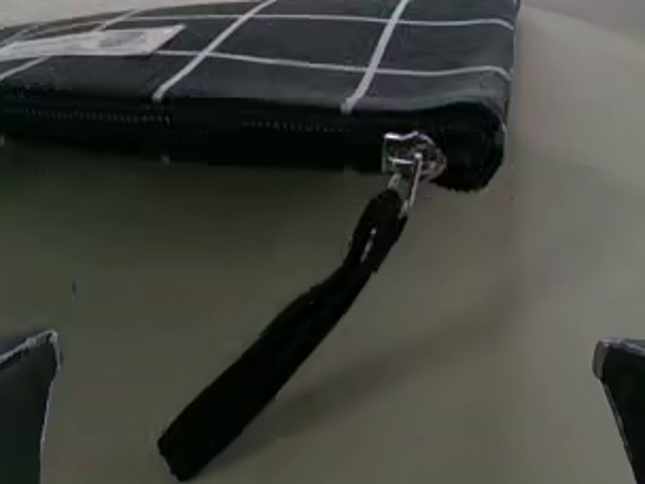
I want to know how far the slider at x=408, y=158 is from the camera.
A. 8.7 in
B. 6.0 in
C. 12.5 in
B

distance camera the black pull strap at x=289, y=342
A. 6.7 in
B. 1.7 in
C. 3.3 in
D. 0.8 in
A

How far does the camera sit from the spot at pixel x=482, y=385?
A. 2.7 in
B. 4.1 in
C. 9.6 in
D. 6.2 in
D

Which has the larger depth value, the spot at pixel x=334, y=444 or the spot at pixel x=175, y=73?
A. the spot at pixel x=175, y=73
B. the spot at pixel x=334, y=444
A

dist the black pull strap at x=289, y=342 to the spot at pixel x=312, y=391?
0.4 in.

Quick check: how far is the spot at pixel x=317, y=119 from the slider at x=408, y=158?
0.7 in.

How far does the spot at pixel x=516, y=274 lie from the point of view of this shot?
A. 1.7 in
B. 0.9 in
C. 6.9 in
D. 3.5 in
C

